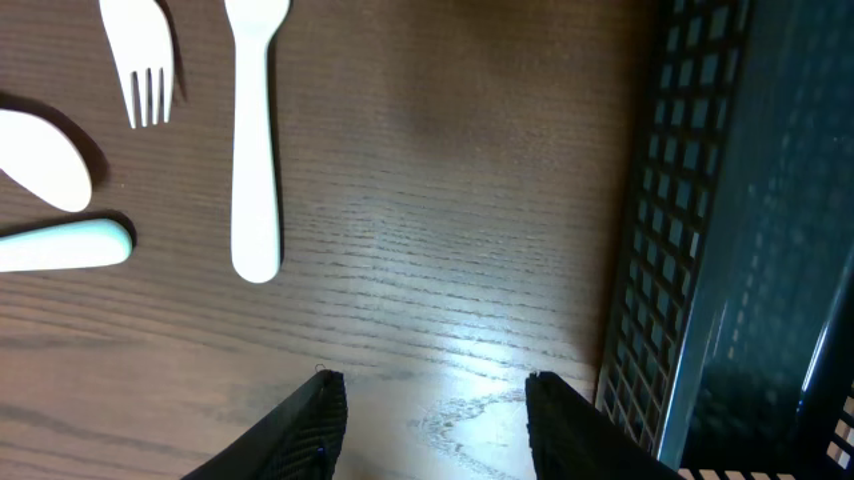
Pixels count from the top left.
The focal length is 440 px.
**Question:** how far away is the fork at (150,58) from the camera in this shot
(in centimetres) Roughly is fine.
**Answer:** 18 cm

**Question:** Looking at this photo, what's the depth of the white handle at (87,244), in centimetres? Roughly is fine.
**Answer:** 20 cm

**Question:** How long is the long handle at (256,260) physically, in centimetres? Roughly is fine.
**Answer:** 10 cm

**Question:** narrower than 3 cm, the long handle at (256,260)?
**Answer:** yes

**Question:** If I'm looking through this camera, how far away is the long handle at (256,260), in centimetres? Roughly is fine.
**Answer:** 20 cm

